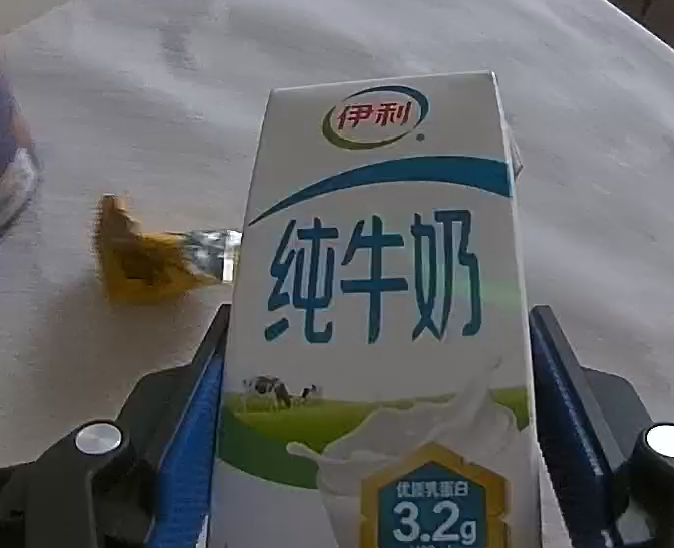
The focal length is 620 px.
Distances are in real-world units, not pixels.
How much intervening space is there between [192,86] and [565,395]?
0.311 metres

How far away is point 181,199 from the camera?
0.311 meters

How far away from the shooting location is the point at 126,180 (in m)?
0.313

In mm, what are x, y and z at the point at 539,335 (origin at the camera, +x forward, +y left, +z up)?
(103, -35, -11)

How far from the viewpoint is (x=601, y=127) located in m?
0.359

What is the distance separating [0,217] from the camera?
280mm

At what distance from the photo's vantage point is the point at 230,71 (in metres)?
0.354

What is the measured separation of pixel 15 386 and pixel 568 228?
0.967ft

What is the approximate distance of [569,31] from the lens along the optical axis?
1.307ft

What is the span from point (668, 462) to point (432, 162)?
2.66 inches

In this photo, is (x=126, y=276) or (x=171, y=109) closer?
(x=126, y=276)

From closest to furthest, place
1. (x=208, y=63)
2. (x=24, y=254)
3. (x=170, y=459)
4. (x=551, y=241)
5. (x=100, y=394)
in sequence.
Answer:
1. (x=170, y=459)
2. (x=100, y=394)
3. (x=24, y=254)
4. (x=551, y=241)
5. (x=208, y=63)

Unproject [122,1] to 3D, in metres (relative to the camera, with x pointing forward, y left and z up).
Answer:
(0.374, 0.151, 0.180)

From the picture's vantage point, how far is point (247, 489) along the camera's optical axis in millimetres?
91

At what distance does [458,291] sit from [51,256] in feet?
0.822

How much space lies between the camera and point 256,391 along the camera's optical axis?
0.323ft

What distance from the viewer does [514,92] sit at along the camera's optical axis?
14.38 inches

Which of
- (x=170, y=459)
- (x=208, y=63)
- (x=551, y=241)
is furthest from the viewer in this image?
(x=208, y=63)

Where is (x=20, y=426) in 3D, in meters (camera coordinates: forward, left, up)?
(0.249, 0.143, -0.074)

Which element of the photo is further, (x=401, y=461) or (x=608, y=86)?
(x=608, y=86)

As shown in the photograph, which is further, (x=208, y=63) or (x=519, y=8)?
(x=519, y=8)
